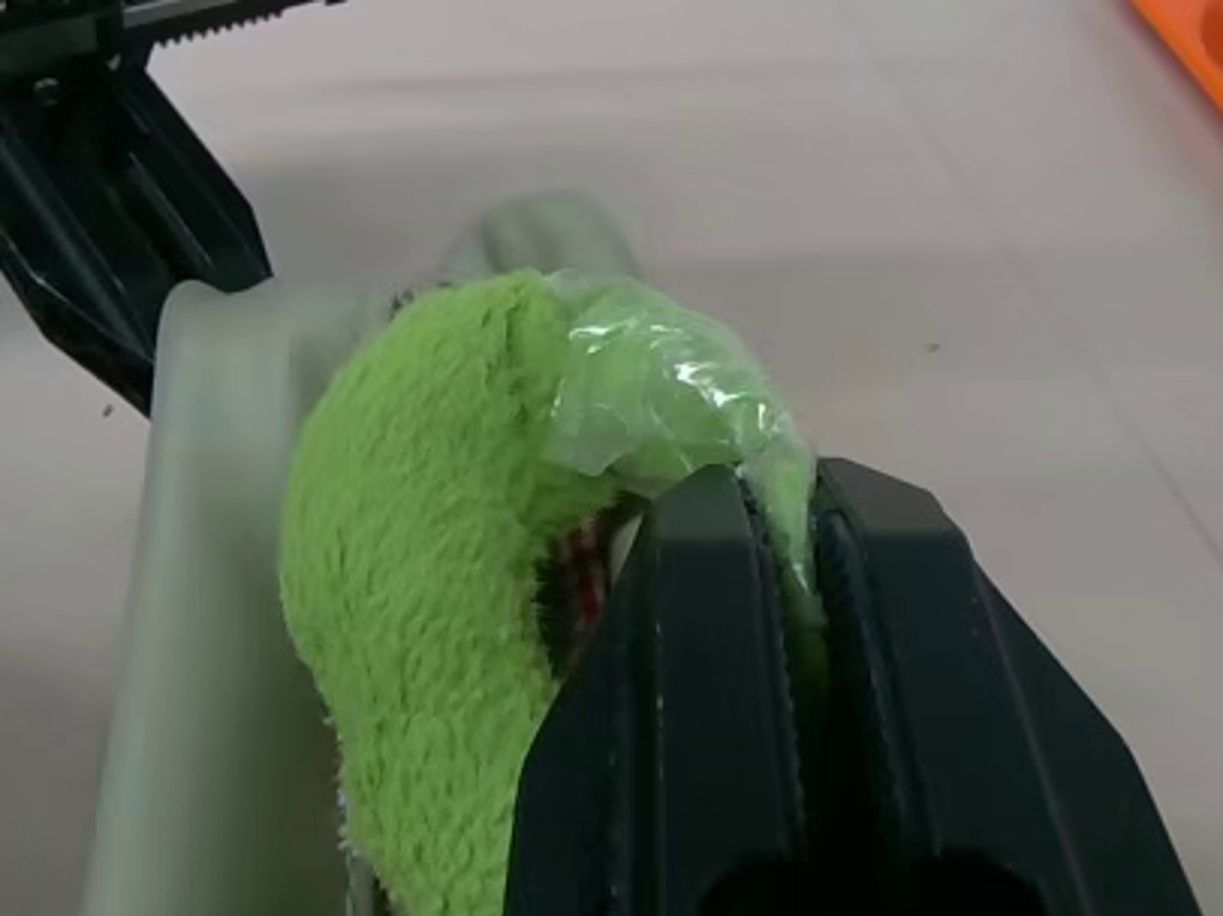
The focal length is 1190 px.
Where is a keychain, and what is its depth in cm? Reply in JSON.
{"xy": [435, 564], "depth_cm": 9.9}
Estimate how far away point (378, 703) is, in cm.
9.4
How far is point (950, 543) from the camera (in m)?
0.075
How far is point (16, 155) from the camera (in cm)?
18.2
